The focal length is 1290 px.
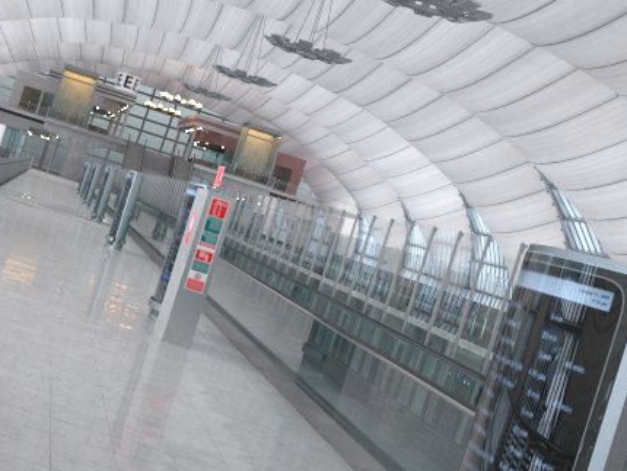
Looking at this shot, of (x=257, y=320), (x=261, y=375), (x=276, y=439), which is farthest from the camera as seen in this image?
(x=257, y=320)

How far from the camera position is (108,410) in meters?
9.40

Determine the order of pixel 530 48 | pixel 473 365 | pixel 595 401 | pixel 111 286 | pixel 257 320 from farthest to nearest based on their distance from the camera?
pixel 530 48 > pixel 111 286 > pixel 257 320 > pixel 473 365 > pixel 595 401

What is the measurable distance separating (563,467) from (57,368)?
6725mm

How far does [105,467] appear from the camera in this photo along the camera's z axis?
24.8 ft

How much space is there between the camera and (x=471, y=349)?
44.1 ft

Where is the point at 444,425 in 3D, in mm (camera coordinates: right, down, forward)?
(879, 1295, 9108)

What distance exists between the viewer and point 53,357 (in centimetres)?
1096

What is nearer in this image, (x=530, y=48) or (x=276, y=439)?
(x=276, y=439)

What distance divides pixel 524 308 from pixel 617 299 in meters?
0.51

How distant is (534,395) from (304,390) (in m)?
8.32

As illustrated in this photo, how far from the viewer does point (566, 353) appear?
180 inches

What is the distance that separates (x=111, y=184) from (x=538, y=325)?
125 ft

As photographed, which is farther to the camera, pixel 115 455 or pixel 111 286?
pixel 111 286

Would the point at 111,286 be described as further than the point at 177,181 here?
No

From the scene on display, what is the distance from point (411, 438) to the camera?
9652 millimetres

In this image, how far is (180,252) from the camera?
1566 cm

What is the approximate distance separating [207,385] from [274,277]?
413 inches

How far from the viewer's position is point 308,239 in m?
22.4

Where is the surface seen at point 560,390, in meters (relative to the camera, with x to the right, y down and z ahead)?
(0.83, 0.52, 4.55)

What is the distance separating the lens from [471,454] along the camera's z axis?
4.99 m

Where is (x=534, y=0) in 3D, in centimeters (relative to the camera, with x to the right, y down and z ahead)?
(769, -826, 4637)

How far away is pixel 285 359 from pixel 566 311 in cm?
988
